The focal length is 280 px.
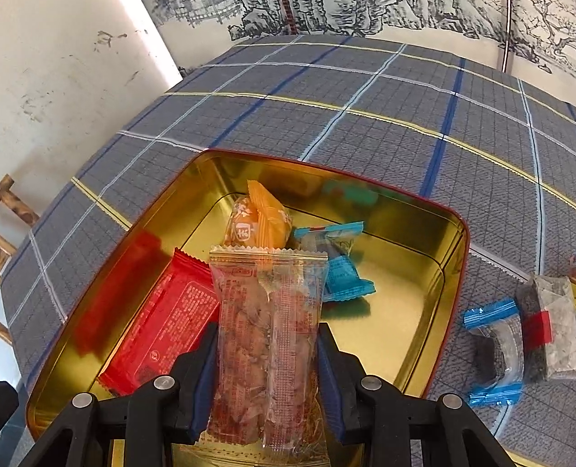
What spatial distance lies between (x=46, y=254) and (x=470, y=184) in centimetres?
44.7

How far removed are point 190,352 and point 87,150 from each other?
0.969m

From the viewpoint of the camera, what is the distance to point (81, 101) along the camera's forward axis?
654 millimetres

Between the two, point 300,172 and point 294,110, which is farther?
point 294,110

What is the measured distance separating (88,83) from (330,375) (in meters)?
1.023

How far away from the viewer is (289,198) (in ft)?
0.601

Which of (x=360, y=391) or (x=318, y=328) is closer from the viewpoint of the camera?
(x=360, y=391)

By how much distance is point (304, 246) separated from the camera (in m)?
0.153

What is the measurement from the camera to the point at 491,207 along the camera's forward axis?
17.1cm

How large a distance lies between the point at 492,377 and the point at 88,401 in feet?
0.557

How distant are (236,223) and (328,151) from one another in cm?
11.8

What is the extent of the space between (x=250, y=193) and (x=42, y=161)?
0.889 metres

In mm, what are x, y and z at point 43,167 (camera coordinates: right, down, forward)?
(-764, -233, 619)

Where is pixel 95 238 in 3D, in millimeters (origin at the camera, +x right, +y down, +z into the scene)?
(-194, 1, 236)

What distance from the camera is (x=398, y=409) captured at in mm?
62

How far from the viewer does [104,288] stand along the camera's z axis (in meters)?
0.145

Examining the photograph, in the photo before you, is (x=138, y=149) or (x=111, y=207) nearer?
(x=111, y=207)

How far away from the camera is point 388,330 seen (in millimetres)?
140

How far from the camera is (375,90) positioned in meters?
0.285

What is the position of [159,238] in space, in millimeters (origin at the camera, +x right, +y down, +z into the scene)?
(-87, 2, 176)

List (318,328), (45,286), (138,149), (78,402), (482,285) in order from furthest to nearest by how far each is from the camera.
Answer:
(138,149) > (45,286) > (482,285) > (318,328) > (78,402)

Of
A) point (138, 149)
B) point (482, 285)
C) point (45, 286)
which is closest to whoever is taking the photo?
point (482, 285)

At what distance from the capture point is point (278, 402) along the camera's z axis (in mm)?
91
